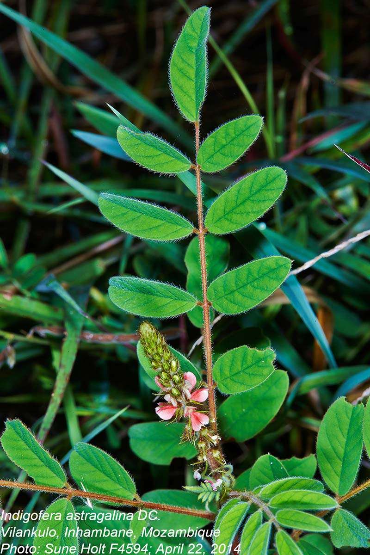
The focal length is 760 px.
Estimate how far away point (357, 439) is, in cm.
21.7
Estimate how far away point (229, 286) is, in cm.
22.0
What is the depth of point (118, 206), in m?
0.22
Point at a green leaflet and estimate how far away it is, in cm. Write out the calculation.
Pixel: (190, 64)
Edges: (186, 118), (197, 9)
Apparent size = sqrt((197 - 186)**2 + (118 - 9)**2) = 110 px
Physical size ~ 3.1 cm
Distance = focal length * physical size / apparent size = 760 * 3.1 / 110 = 21.4 cm
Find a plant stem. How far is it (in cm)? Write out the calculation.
Pixel: (205, 285)
Edges: (194, 123), (216, 434)
Apparent size = sqrt((216 - 194)**2 + (434 - 123)**2) = 312 px
Physical size ~ 9.0 cm
Distance = focal length * physical size / apparent size = 760 * 9.0 / 312 = 21.9 cm
